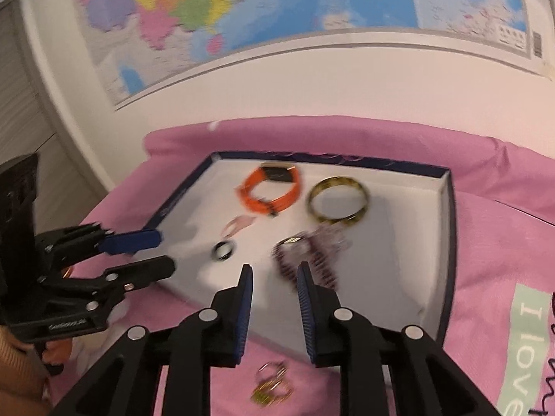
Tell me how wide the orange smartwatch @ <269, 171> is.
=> about 6.6 cm
